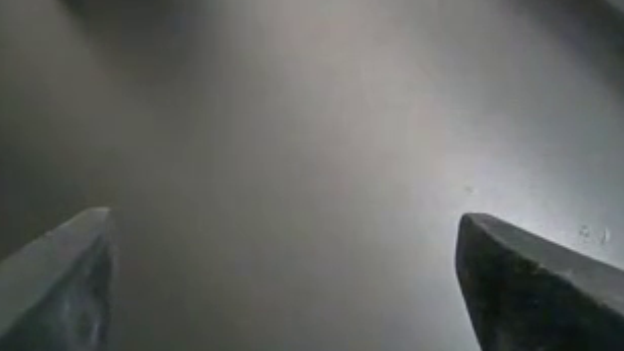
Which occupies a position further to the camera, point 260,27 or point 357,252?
point 260,27

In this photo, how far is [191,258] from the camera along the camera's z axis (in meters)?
0.34

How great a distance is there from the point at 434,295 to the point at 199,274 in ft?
0.37

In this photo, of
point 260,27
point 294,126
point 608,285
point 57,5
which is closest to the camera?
point 608,285

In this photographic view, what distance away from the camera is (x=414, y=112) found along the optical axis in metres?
0.34

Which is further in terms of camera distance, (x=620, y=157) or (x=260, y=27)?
(x=260, y=27)

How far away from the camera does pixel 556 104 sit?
0.33m

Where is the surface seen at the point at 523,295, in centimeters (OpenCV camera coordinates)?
(2.8, 1.6, 9.4)

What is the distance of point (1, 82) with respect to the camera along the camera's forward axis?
421 millimetres

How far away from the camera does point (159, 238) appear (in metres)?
0.35

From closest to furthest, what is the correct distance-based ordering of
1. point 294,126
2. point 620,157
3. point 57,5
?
point 620,157 < point 294,126 < point 57,5

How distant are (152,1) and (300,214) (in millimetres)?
188

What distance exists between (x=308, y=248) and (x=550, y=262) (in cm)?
24.1

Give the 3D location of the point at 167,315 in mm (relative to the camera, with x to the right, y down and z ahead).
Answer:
(-73, 70, 328)

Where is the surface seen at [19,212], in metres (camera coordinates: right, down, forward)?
(-0.173, 0.022, 0.373)

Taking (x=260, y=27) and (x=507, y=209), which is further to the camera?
(x=260, y=27)

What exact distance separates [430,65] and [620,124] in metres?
0.09

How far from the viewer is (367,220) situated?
0.33 meters

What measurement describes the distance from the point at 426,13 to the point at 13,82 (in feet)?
0.88

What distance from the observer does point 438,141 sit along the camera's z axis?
1.100 feet

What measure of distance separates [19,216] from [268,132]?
156 mm

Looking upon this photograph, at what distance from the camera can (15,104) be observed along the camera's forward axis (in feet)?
1.35

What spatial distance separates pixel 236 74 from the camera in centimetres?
38.0
